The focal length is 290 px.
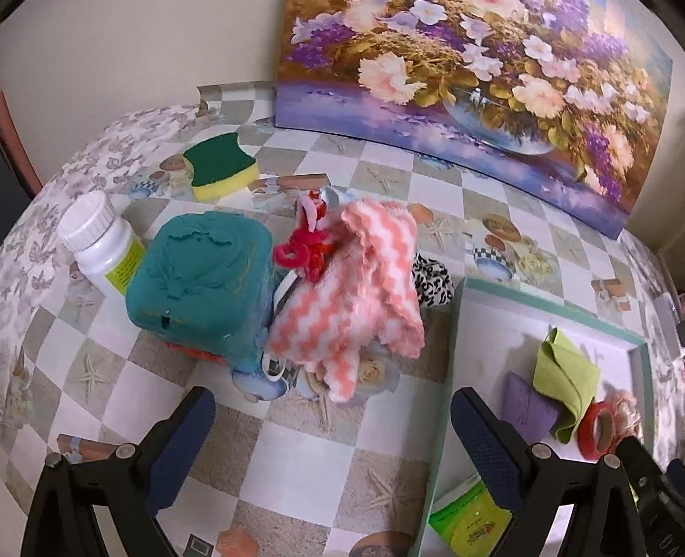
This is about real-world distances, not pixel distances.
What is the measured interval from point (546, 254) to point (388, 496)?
0.308 metres

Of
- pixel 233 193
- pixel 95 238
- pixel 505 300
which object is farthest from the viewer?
pixel 233 193

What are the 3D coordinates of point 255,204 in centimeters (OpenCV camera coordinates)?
(-9.1, -7.9, 29.4)

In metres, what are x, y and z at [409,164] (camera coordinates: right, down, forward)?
(0.086, -0.149, 0.352)

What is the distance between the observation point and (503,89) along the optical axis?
0.916ft

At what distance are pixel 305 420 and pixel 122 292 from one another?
0.608ft

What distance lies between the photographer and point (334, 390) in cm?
17.8

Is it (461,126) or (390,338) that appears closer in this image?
(390,338)

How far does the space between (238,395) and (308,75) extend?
39.3cm

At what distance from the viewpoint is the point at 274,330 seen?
0.614 ft

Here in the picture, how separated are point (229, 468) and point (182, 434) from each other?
0.390 ft

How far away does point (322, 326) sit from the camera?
0.585 ft

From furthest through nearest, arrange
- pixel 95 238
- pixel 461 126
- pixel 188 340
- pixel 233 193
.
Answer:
pixel 461 126 → pixel 233 193 → pixel 95 238 → pixel 188 340

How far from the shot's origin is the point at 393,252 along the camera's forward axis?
0.163 metres

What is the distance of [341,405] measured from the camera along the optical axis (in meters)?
0.191

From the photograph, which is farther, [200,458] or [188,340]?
[200,458]

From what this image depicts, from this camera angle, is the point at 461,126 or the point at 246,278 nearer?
the point at 246,278

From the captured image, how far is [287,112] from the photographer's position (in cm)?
37.1

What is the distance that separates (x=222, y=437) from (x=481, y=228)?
32.0 centimetres

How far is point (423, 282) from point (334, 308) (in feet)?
0.231

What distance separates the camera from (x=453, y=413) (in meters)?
0.104

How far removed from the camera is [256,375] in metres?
0.199

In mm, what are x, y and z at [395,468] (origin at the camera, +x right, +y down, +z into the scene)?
(38, 129, 167)
